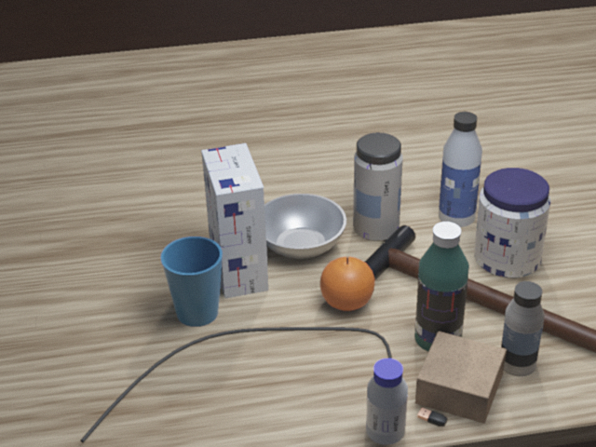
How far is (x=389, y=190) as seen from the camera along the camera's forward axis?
1.331 m

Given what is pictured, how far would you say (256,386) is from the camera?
1.177 metres

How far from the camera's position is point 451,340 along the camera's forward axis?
1171 millimetres

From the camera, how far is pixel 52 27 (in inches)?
141.89

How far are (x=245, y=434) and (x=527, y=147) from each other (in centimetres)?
68.7

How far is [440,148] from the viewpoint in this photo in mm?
1562

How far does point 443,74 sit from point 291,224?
49.3 centimetres

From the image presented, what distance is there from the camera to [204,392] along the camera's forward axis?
1.171 m

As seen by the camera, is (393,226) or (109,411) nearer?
(109,411)

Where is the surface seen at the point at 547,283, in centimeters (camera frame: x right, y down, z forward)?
(31.5, 7.6, 130.8)

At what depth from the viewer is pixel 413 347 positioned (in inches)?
48.07

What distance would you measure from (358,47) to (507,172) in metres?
0.607

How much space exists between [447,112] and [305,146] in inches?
9.61

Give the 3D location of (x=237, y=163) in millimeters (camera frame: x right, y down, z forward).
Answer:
(-74, -73, 1251)

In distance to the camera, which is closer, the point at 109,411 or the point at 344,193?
the point at 109,411

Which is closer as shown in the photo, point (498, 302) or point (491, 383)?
point (491, 383)

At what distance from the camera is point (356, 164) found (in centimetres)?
132.6
